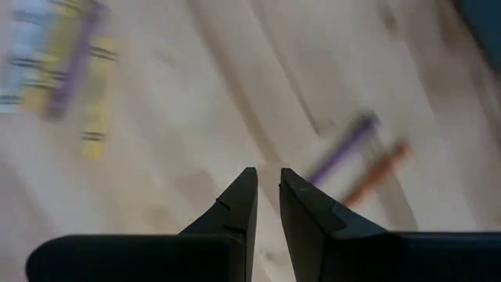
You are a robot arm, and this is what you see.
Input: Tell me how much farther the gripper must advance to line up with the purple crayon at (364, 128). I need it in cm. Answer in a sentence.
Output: Ignoring sideways offset, the purple crayon at (364, 128) is ahead of the fingertips along the gripper's pointing direction by 9.0 cm.
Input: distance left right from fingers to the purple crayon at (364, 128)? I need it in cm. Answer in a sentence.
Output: With respect to the gripper tips, the lateral displacement of the purple crayon at (364, 128) is 7.8 cm to the right.
